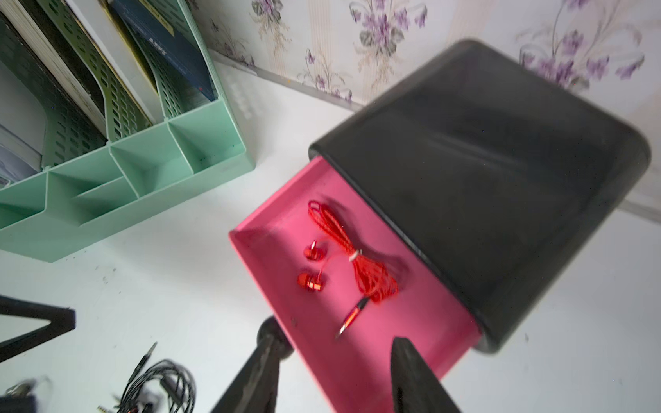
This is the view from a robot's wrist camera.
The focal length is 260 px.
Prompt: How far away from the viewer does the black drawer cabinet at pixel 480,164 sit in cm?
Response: 19.0 cm.

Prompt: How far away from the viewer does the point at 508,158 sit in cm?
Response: 19.0 cm.

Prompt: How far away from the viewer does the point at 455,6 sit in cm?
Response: 31.7 cm.

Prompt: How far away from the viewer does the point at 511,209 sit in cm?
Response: 17.4 cm.

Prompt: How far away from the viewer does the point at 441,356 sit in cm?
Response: 17.4 cm.

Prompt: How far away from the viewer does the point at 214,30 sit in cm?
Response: 54.1 cm.

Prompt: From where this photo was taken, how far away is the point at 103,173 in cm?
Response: 37.4 cm.

